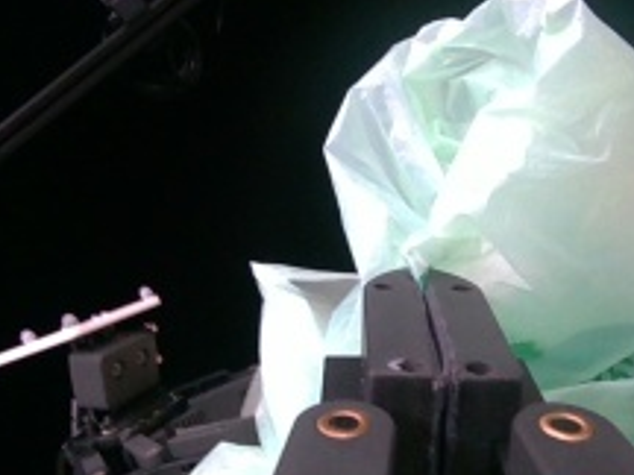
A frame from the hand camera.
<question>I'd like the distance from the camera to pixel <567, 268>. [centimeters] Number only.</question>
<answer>13.1</answer>
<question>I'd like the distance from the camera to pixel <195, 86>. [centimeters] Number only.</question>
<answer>102.6</answer>
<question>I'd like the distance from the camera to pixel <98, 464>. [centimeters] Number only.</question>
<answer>28.3</answer>
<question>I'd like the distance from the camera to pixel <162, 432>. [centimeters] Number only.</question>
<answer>29.9</answer>
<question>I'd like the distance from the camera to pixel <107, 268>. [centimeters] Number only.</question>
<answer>106.3</answer>
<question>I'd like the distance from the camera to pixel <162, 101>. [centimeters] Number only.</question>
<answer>101.8</answer>
